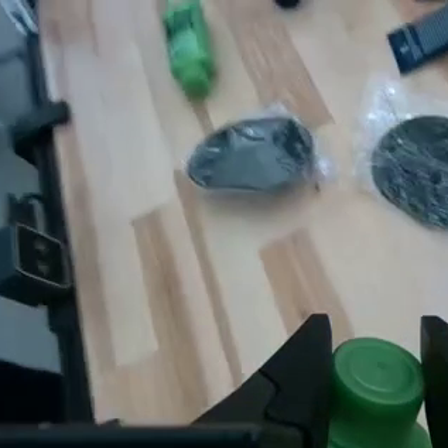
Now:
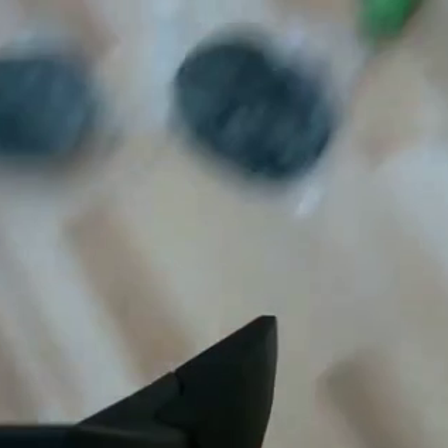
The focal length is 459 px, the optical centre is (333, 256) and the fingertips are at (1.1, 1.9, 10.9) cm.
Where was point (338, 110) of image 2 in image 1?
out of view
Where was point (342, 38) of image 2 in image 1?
out of view
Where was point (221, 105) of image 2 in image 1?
[409, 168]
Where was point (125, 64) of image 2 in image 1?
[331, 137]
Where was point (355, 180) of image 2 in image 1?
out of view
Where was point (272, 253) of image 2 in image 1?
[444, 286]
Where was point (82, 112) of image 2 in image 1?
[294, 166]
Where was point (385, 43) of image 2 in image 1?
out of view
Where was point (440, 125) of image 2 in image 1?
out of view
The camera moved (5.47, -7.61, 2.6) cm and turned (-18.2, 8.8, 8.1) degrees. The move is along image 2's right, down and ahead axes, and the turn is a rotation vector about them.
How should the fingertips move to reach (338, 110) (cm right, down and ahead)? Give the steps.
In image 1: out of view, so can't triangulate
Estimated depth ≈ 25.4 cm
Right of the camera = (x - centre x) × depth / focal length = (338 - 333) × 25.4 / 459 = 0.3 cm
Down from the camera = (y - centre y) × depth / focal length = (110 - 256) × 25.4 / 459 = -8.1 cm
From the fingertips = (right, down, depth) - fingertips = (0.3, -8.1, 25.4) - (1.1, 1.9, 10.9) = (-0.8, -10.0, 14.5) cm
Between the fingers? no
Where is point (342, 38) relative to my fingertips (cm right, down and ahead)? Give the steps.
In image 1: out of view, so can't triangulate
Estimated depth ≈ 25.6 cm
Right of the camera = (x - centre x) × depth / focal length = (342 - 333) × 25.6 / 459 = 0.5 cm
Down from the camera = (y - centre y) × depth / focal length = (38 - 256) × 25.6 / 459 = -12.2 cm
From the fingertips = (right, down, depth) - fingertips = (0.5, -12.2, 25.6) - (1.1, 1.9, 10.9) = (-0.6, -14.1, 14.7) cm
Between the fingers? no
